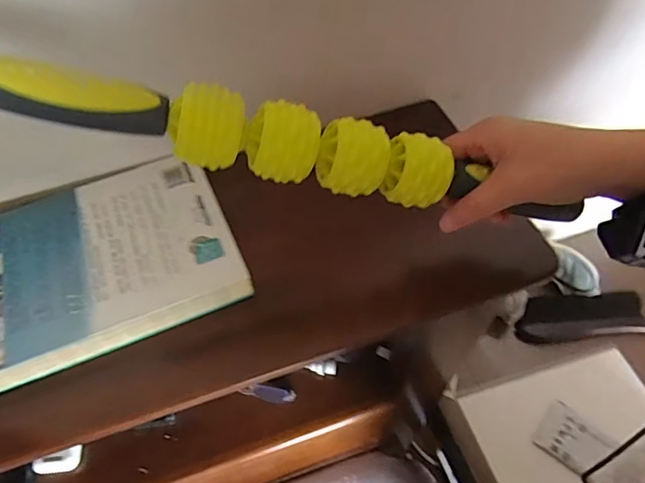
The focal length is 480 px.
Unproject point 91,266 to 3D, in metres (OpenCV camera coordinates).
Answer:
(-0.195, 0.021, 0.393)

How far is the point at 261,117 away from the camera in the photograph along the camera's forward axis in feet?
0.965

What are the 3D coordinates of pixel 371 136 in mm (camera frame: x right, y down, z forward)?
(31, -68, 312)

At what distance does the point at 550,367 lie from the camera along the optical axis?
84.0cm

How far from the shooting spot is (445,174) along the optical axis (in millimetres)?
325

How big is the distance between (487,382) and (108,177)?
67.9 centimetres

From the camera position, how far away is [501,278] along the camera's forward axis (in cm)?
47.7

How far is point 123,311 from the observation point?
365 mm

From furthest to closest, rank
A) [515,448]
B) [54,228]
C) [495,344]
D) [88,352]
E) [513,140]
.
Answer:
[495,344]
[515,448]
[54,228]
[88,352]
[513,140]

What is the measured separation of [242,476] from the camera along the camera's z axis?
81.6cm

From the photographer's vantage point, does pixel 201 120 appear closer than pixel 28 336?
Yes

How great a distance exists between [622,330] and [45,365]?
0.887 meters

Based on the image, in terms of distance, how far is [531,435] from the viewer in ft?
2.548

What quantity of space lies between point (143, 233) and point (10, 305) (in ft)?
0.387

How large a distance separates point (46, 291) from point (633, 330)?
90.2 centimetres

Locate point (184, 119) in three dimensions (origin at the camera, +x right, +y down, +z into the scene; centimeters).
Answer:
(-8.0, -7.1, 27.2)

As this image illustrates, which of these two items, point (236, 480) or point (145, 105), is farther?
point (236, 480)

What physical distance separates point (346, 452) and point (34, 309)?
64.6 cm

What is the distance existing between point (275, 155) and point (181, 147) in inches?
2.23

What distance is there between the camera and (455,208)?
346 millimetres

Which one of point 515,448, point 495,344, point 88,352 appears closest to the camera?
point 88,352

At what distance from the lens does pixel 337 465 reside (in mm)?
843

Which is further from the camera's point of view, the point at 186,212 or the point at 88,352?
the point at 186,212
